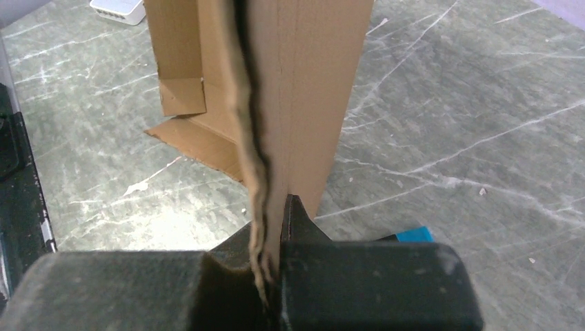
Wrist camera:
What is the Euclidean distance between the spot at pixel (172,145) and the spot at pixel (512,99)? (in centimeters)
It's about 43.2 centimeters.
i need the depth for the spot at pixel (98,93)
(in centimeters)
It's 47.2 centimeters away.
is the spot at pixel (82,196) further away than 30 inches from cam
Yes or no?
no
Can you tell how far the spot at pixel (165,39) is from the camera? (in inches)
About 13.8 inches.
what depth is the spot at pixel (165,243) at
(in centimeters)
About 35.4 centimeters from the camera.
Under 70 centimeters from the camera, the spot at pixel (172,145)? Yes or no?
yes
